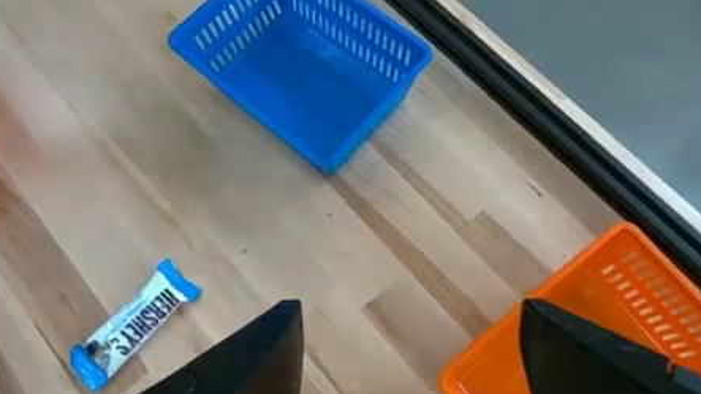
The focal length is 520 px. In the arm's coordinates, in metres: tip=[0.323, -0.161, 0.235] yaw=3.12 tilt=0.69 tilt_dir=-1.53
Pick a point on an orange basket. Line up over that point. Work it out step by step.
Orange basket: pixel (619, 287)
Where the gripper would land: (408, 381)
Offset right in the picture ≈ 0.143 m
Offset up in the picture ≈ 0.059 m
Picture right, in the arm's axes = (cos(yaw), sin(yaw)) = (cos(3.12), sin(3.12)) = (-1.000, 0.022)
Picture up, in the arm's axes = (-sin(yaw), cos(yaw)) = (-0.022, -1.000)
Move = offset right * picture right + offset up * picture up = 0.143 * (-1.000, 0.022) + 0.059 * (-0.022, -1.000) = (-0.144, -0.056) m
New position = tip + move = (0.323, -0.161) + (-0.144, -0.056) = (0.179, -0.217) m
Length of the move = sqrt((-0.144)^2 + (-0.056)^2) = 0.155 m
Lined up to begin with (within 0.02 m)? 0.155 >= 0.02, so no
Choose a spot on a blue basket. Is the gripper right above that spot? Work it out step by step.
Blue basket: pixel (317, 64)
Where the gripper would land: (408, 381)
Offset right in the picture ≈ -0.067 m
Offset up in the picture ≈ 0.242 m
Picture right, in the arm's axes = (cos(yaw), sin(yaw)) = (cos(3.12), sin(3.12)) = (-1.000, 0.022)
Picture up, in the arm's axes = (-sin(yaw), cos(yaw)) = (-0.022, -1.000)
Move = offset right * picture right + offset up * picture up = -0.067 * (-1.000, 0.022) + 0.242 * (-0.022, -1.000) = (0.062, -0.243) m
New position = tip + move = (0.323, -0.161) + (0.062, -0.243) = (0.385, -0.404) m
Length of the move = sqrt(0.062^2 + (-0.243)^2) = 0.251 m
Lined up (within 0.02 m)? 0.251 >= 0.02, so no
